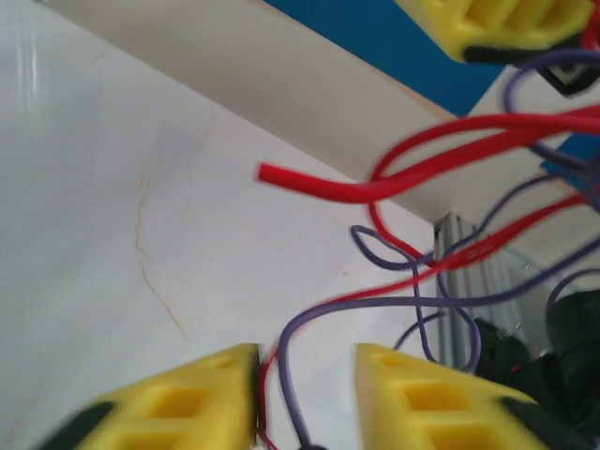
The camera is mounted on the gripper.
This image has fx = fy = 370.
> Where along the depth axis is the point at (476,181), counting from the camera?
Roughly 545 mm from the viewpoint.
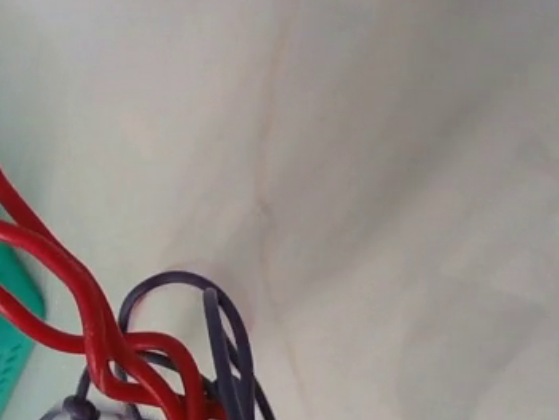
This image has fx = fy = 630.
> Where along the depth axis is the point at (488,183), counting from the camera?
Roughly 188 mm from the viewpoint.
